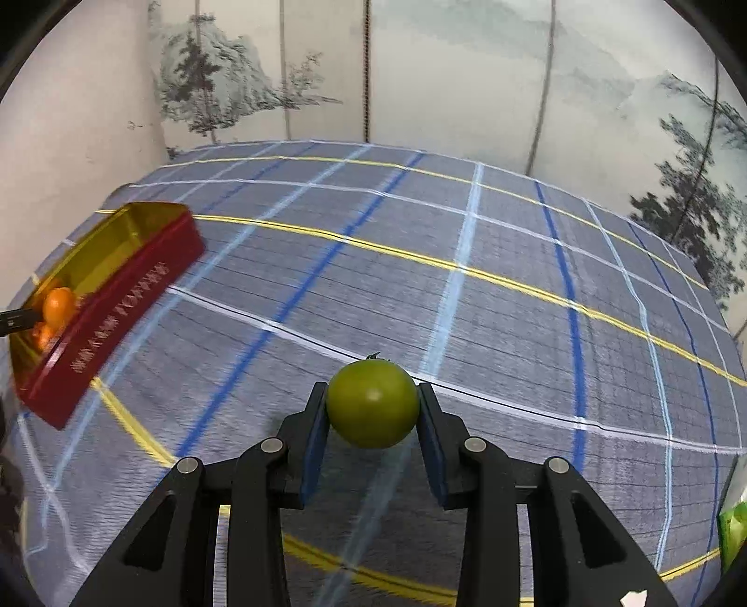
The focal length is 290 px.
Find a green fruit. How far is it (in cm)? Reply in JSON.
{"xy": [372, 395], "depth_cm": 9.7}
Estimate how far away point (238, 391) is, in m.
0.151
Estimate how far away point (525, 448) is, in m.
0.128
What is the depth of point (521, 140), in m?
0.600
